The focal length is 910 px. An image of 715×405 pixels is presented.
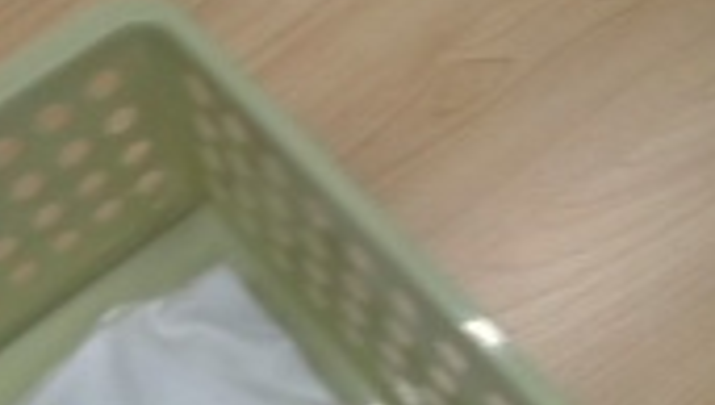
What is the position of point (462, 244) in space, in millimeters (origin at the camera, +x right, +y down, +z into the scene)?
(31, 13, 280)

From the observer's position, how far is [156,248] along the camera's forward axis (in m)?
0.276

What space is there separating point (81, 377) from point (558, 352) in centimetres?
13.4

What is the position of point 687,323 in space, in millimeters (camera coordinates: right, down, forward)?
(93, 35, 269)

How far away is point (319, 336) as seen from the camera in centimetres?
26.3

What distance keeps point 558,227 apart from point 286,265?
8.5 centimetres

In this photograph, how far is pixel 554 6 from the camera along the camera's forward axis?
1.050 ft

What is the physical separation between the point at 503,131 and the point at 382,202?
0.149ft

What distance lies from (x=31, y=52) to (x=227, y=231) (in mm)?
87

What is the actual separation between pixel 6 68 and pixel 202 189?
0.080 m

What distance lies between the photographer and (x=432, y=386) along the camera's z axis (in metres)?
0.215

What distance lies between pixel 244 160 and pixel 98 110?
0.129ft

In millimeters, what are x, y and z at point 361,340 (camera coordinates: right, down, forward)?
(1, 37, 238)

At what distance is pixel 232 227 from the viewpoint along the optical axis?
10.88 inches

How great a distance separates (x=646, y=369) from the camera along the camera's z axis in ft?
0.863

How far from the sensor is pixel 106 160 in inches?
9.55

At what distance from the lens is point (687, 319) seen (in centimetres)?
27.0

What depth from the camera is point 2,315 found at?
0.828 ft
